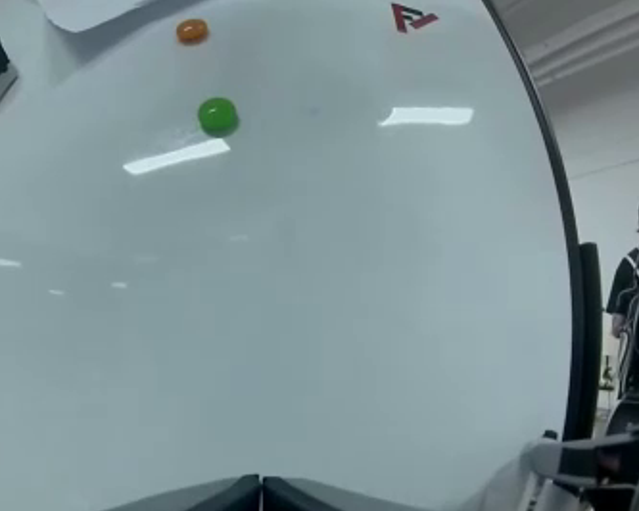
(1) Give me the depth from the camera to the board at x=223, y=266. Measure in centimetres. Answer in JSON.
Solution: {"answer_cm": 20.2}
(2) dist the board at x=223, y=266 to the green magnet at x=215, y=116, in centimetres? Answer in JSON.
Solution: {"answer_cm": 12.3}
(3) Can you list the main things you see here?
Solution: White glossy surface, two round colored objects, logo, gripper tips, person
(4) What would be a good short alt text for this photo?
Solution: Robot's view of a mostly empty white surface
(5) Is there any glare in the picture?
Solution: Yes, bright light reflections show up on the shiny white surface.
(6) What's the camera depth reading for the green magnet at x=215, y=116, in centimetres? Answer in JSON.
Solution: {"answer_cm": 22.2}
